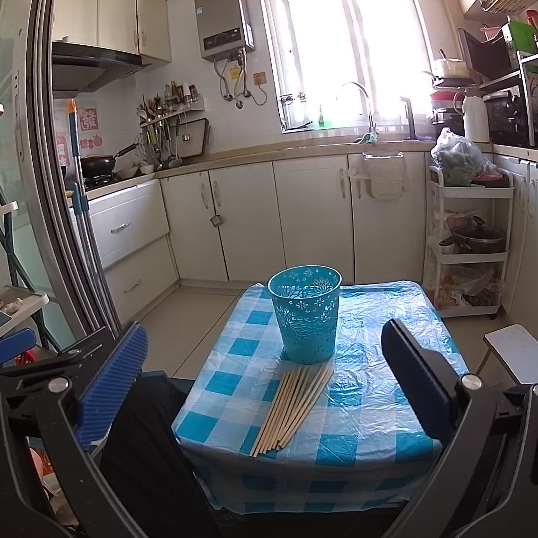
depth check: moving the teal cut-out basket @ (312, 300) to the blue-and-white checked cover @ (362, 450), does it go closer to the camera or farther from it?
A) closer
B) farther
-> A
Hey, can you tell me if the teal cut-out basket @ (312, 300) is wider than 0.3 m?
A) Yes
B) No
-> B
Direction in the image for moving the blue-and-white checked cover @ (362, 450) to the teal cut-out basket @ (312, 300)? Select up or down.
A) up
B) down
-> A
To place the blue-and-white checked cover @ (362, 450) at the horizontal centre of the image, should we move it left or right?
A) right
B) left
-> B
